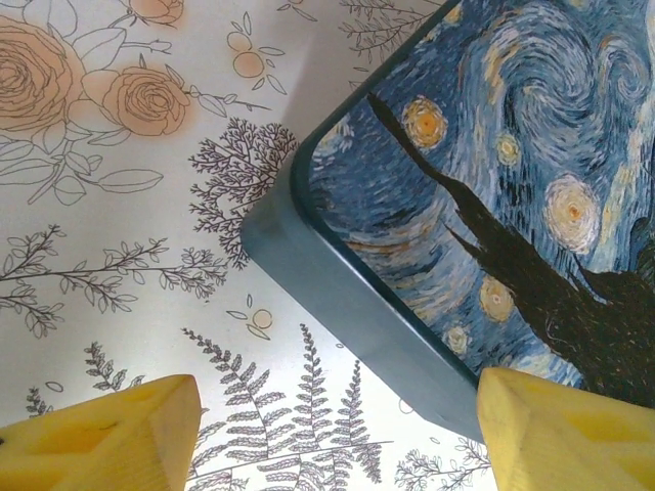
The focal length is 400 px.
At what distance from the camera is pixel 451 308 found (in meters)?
0.094

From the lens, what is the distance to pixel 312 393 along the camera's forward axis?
0.155 m

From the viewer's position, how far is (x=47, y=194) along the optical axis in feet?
0.422

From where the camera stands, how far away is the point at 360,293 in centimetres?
9.4

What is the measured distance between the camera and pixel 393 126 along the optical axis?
9.4 cm

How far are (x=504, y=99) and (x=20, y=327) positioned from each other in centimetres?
15.8

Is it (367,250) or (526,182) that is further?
(526,182)

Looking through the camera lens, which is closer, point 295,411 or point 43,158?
point 43,158

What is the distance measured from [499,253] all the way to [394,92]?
48 millimetres

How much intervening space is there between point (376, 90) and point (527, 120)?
4.9cm

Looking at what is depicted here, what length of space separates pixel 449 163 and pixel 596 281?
5.9 cm

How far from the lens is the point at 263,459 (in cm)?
14.4

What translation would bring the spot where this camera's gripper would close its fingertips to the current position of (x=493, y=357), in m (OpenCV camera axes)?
(0.038, -0.007, 0.003)

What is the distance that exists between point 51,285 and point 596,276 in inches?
6.58

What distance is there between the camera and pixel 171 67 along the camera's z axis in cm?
15.0

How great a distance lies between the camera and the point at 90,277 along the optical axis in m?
0.130

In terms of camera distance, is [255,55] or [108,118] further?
[255,55]

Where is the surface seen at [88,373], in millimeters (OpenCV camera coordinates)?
(-78, 41, 127)

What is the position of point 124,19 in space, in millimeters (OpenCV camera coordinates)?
(-76, -83, 145)

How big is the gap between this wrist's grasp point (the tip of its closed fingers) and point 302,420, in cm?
6.8

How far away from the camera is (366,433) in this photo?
0.161 m

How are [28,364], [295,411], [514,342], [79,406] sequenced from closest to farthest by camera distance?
[79,406], [514,342], [28,364], [295,411]

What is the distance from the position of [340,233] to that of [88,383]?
0.332ft

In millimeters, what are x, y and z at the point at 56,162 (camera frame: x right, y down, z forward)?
(-91, -28, 131)

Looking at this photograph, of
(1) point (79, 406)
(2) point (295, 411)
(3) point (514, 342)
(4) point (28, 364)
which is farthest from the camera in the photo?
(2) point (295, 411)

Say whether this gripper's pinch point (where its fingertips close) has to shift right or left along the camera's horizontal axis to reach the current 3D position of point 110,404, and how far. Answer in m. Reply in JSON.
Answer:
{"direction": "left", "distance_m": 0.044}

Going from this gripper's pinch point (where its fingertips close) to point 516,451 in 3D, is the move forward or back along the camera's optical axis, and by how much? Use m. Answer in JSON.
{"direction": "back", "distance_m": 0.017}
